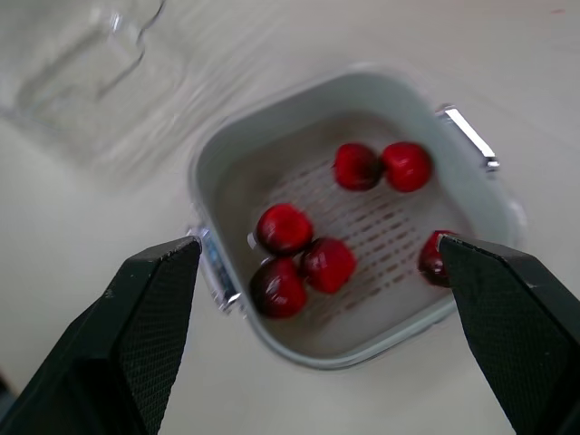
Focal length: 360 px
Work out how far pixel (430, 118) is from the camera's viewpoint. Approx. 20cm.
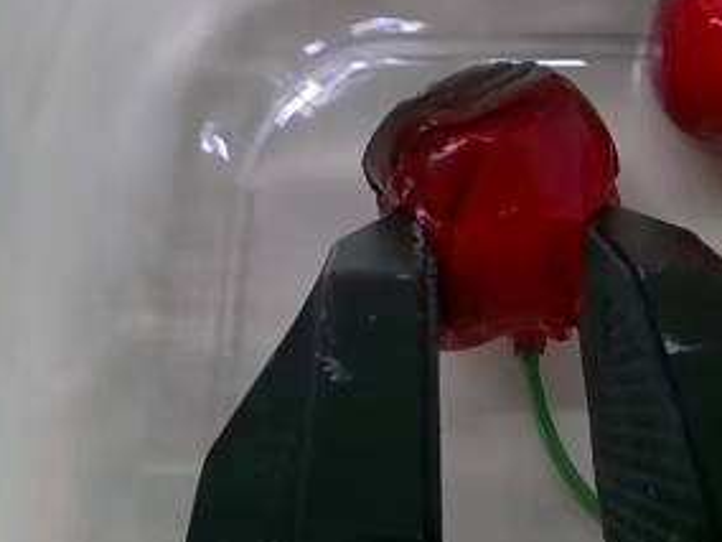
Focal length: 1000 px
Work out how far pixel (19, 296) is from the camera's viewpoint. Approx. 13cm.
